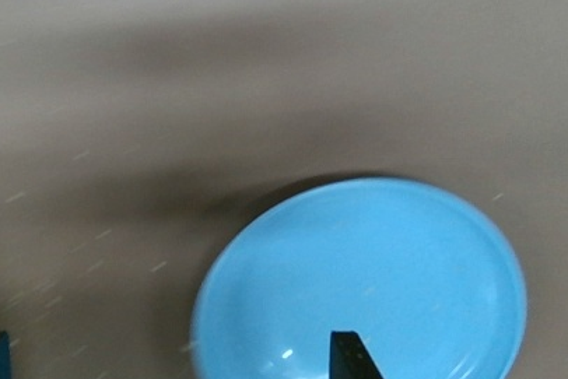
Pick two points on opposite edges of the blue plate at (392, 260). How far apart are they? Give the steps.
Real size ≈ 20.0 cm
Edges: (195, 361), (518, 266)
Size in the image = sqrt((518 - 195)^2 + (361 - 266)^2) = 337 px
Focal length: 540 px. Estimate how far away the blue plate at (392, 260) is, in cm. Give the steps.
Distance = focal length * real size / size in the image = 540 * 20.0 / 337 = 32.0 cm
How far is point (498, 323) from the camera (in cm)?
33.4
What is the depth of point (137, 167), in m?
0.322
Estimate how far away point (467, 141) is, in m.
0.319
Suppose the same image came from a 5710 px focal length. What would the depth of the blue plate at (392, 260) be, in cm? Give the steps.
Distance = focal length * real size / size in the image = 5710 * 20.0 / 337 = 338.9 cm
